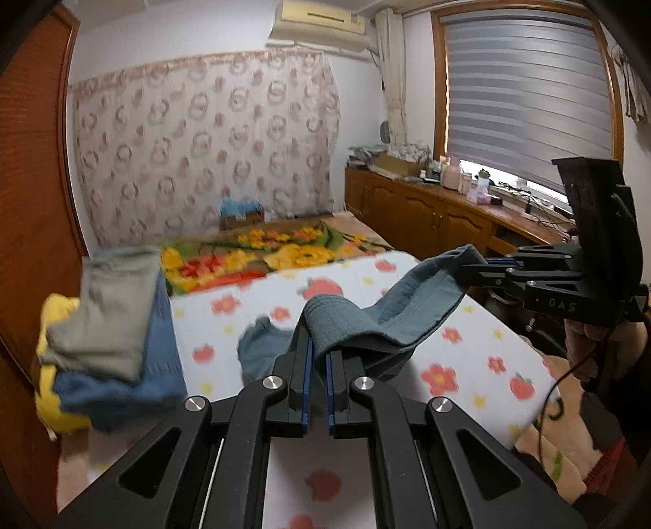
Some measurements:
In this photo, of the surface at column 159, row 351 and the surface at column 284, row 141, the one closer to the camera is the surface at column 159, row 351.
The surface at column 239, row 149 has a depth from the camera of 5.4 feet.
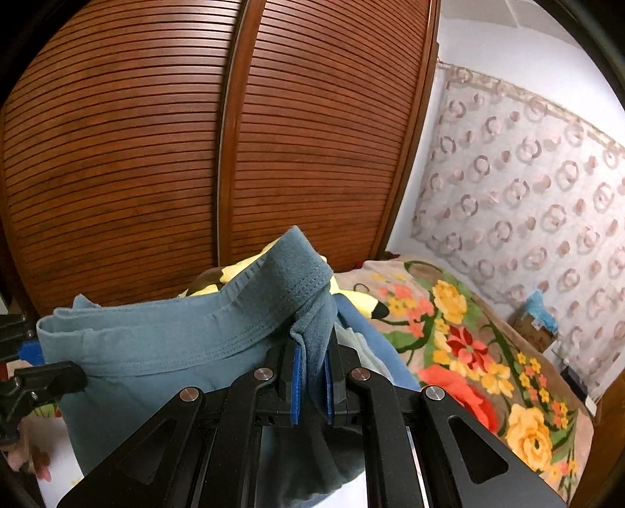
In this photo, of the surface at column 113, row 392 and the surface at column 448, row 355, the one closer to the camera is the surface at column 113, row 392.
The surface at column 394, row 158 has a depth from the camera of 2.8 feet.
